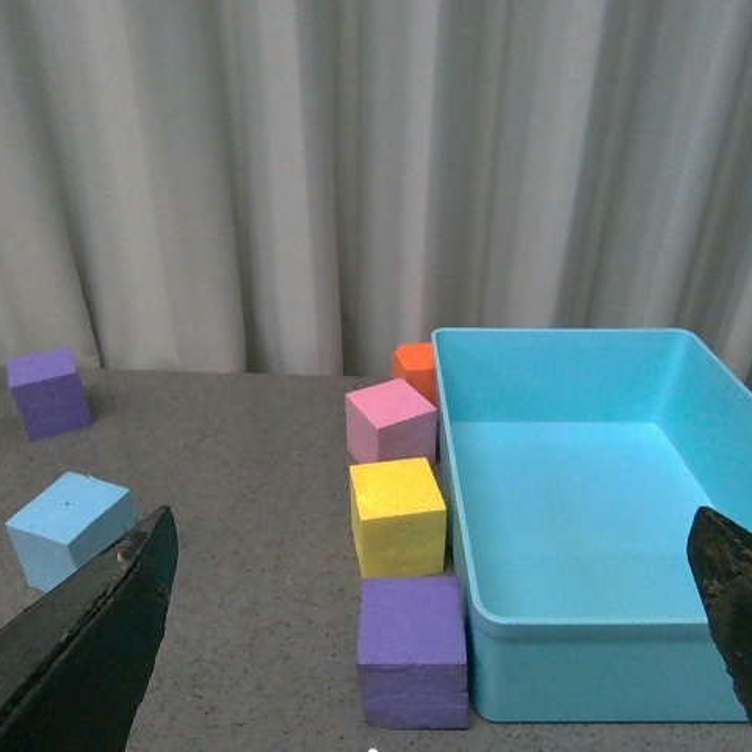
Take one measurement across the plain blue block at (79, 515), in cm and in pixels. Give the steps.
Real span ≈ 8.1 cm
Opposite edges: (21, 560), (118, 486)
Span in pixels = √((118 − 21)² + (560 − 486)²) = 122 px
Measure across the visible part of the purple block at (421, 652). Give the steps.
Real span ≈ 5.8 cm
Opposite edges: (357, 655), (465, 651)
Span in pixels = √((465 − 357)² + (655 − 651)²) = 108 px
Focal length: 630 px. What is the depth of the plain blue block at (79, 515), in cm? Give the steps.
Depth = focal length × real span ÷ span in pixels = 630 × 8.1 ÷ 122 = 41.8 cm
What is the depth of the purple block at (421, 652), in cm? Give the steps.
Depth = focal length × real span ÷ span in pixels = 630 × 5.8 ÷ 108 = 33.8 cm
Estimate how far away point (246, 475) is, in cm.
56.0
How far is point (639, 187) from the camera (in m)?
0.64
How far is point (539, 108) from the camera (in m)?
0.59
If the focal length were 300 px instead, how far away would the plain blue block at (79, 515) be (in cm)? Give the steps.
Depth = focal length × real span ÷ span in pixels = 300 × 8.1 ÷ 122 = 19.9 cm
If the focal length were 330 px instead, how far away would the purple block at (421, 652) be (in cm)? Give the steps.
Depth = focal length × real span ÷ span in pixels = 330 × 5.8 ÷ 108 = 17.7 cm
